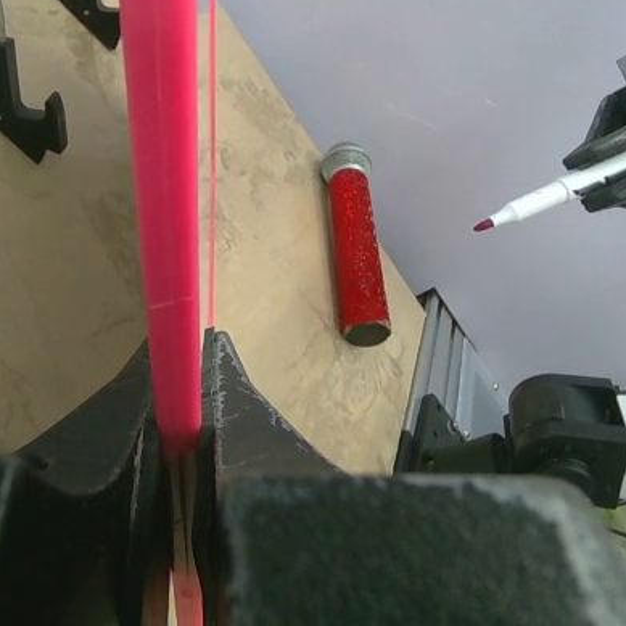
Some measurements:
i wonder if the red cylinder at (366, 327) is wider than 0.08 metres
nope

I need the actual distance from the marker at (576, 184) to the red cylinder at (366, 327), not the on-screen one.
0.310 metres

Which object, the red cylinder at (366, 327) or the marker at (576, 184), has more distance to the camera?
the red cylinder

